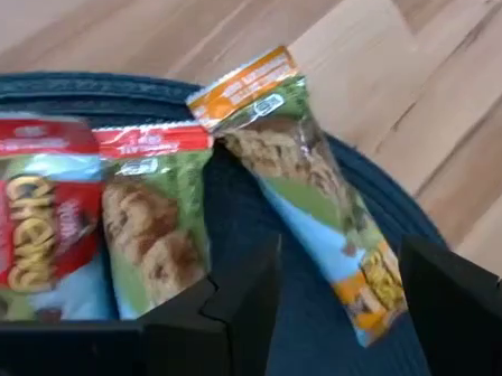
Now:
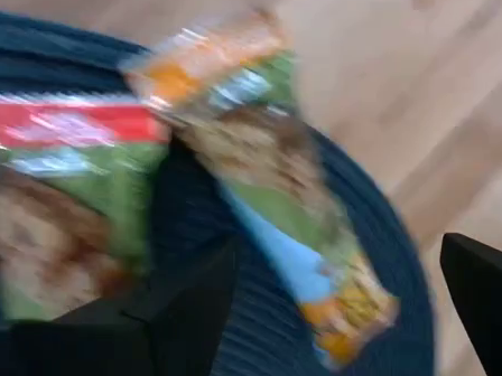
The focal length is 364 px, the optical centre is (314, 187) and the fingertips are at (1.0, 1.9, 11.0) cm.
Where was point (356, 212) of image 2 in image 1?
[379, 205]
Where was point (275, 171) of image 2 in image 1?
[301, 168]
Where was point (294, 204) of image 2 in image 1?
[322, 197]
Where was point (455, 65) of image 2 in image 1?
[457, 76]
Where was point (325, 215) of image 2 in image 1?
[349, 206]
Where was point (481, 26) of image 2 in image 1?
[475, 39]
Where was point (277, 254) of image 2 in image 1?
[307, 236]
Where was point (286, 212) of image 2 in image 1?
[312, 200]
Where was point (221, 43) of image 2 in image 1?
[252, 74]
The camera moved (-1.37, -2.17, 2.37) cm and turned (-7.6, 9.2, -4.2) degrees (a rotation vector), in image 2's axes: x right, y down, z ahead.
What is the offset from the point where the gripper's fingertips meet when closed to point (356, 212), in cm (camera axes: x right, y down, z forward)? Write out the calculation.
Match in image 1: (379, 205)
Lens distortion: small
Without the rotation = (379, 205) rotated by (7.6, -9.2, 4.2) degrees = (320, 159)
Shift in y = 159 − 212 = -53 px
Pixels from centre = 159 − 187 = -28 px
Depth = (focal length × move down − pixels from centre × move ahead) / shift = (364 × (-2.17) − (-28) × 2.37) / (-53) = (-789.88 − (-66.36)) / (-53) = -723.52 / (-53) = 13.7 cm
Right of the camera = (x − centre x) × depth / focal length = (356 − 314) × 13.7 / 364 = 1.6 cm
Down from the camera = (y − centre y) × depth / focal length = (212 − 187) × 13.7 / 364 = 0.9 cm
From the fingertips = (right, down, depth) − fingertips = (1.6, 0.9, 13.7) − (1.0, 1.9, 11.0) = (0.6, -1.0, 2.7) cm
Between the fingers? no
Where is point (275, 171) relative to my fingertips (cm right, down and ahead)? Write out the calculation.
Match in image 1: (301, 168)
Lens distortion: small
Without the rotation = (301, 168) rotated by (7.6, -9.2, 4.2) degrees = (244, 115)
Shift in y = 115 − 171 = -56 px
Pixels from centre = 115 − 187 = -72 px
Depth = (focal length × move down − pixels from centre × move ahead) / shift = (364 × (-2.17) − (-72) × 2.37) / (-56) = (-789.88 − (-170.64)) / (-56) = -619.24 / (-56) = 11.1 cm
Right of the camera = (x − centre x) × depth / focal length = (275 − 314) × 11.1 / 364 = -1.2 cm
Down from the camera = (y − centre y) × depth / focal length = (171 − 187) × 11.1 / 364 = -0.5 cm
From the fingertips = (right, down, depth) − fingertips = (-1.2, -0.5, 11.1) − (1.0, 1.9, 11.0) = (-2.2, -2.4, 0.1) cm
Between the fingers? no
